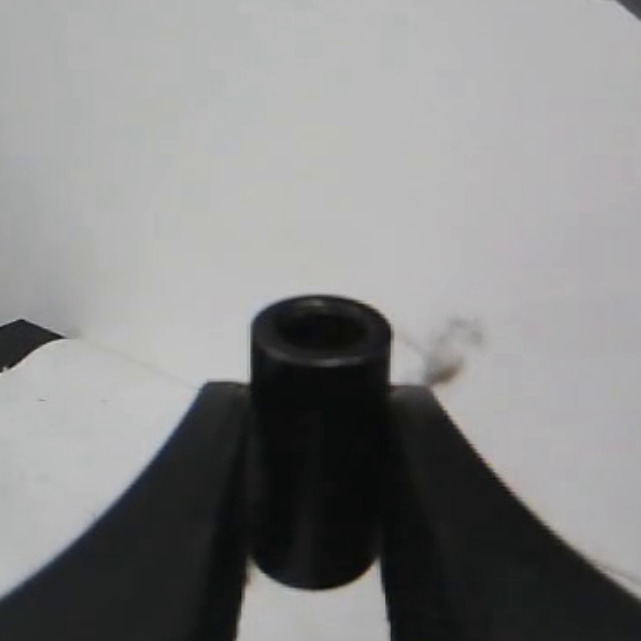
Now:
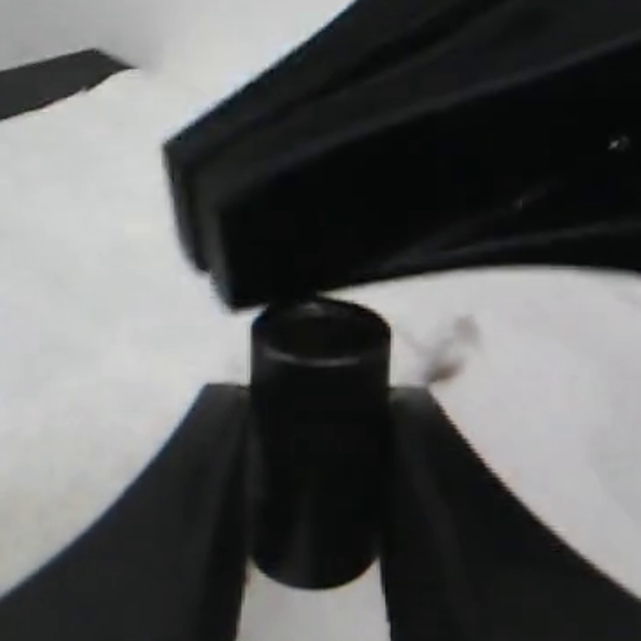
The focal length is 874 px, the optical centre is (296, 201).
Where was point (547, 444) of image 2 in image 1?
out of view
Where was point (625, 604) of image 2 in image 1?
on the gripper
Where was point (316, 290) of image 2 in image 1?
moved
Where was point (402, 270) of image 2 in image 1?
moved
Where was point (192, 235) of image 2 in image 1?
moved
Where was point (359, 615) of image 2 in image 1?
out of view
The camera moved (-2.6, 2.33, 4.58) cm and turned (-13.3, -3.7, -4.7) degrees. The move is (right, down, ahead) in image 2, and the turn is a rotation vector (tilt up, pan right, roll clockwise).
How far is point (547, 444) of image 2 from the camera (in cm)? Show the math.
In image 1: out of view, so can't triangulate
Estimated depth ≈ 55.9 cm
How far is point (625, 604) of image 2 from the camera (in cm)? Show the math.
In image 1: it moves with the camera, so can't triangulate
Estimated depth ≈ 6.9 cm
